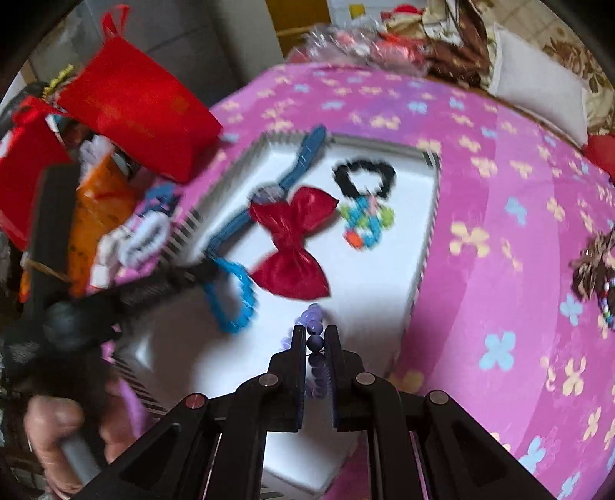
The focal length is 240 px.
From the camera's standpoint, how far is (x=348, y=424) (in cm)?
6.6

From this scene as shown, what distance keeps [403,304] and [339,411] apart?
0.125 metres

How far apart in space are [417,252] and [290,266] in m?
0.111

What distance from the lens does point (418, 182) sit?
0.228m

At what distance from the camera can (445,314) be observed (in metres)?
0.164

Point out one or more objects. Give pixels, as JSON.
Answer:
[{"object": "purple bead bracelet", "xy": [314, 339]}]

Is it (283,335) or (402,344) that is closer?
(402,344)

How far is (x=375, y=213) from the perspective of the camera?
207mm

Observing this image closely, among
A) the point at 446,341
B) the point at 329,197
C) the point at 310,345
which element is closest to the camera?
the point at 310,345

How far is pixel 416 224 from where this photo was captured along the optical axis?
0.204 metres

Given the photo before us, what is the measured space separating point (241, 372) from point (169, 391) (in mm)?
83

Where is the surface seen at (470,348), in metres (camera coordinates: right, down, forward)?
(0.125, 0.059, 0.147)

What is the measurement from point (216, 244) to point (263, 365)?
0.409ft

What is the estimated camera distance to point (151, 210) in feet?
0.906

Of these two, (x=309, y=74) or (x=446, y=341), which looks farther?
(x=309, y=74)

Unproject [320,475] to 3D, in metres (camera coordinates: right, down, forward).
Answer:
(0.008, 0.148, 0.125)

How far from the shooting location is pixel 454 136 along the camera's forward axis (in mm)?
267

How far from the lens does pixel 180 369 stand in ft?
0.602
